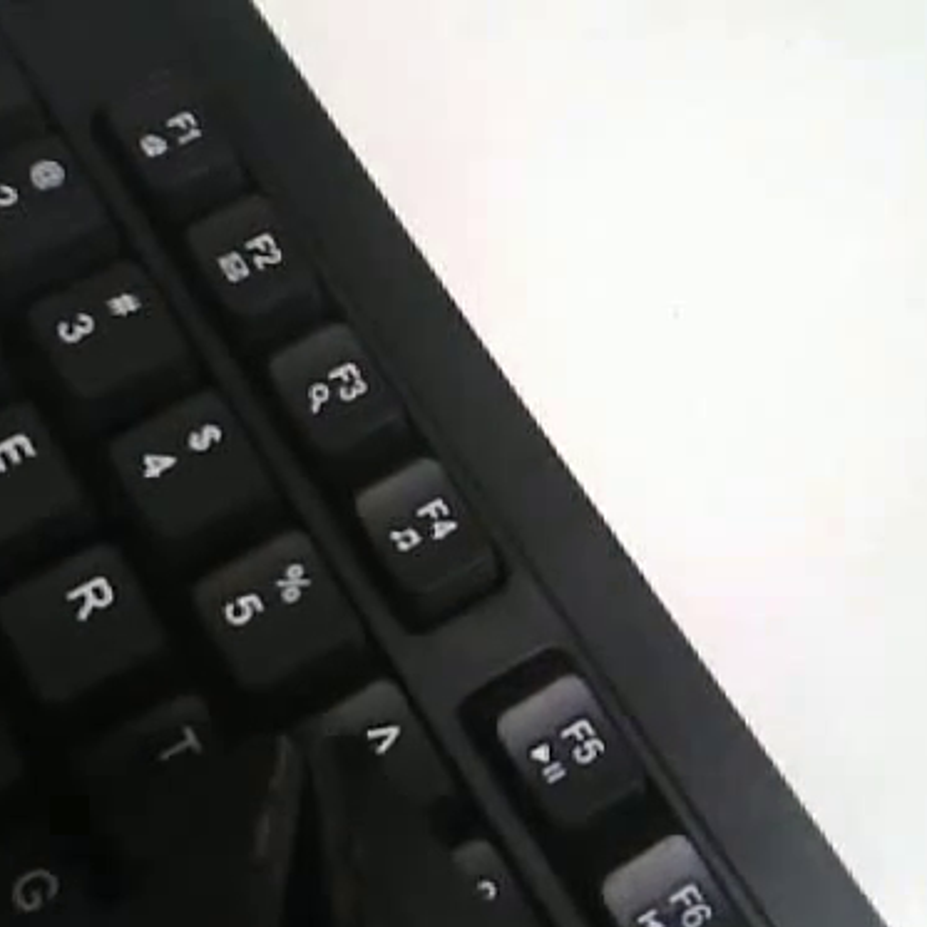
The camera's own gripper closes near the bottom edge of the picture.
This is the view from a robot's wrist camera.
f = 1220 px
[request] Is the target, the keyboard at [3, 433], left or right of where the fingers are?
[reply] Left
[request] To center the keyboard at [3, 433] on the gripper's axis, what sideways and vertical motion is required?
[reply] Left by 1.3 inches; up by 1.5 inches
